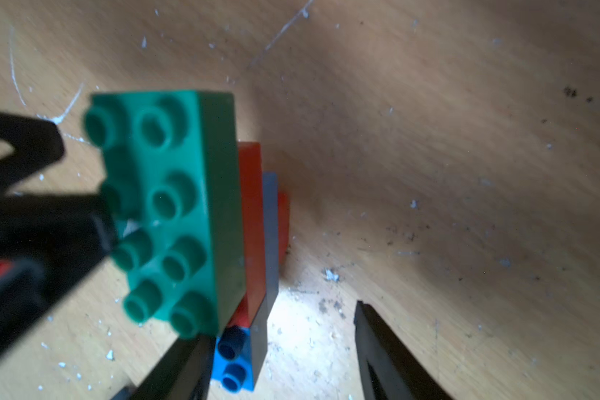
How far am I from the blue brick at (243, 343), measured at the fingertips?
Around 16 mm to the blue brick at (243, 343).
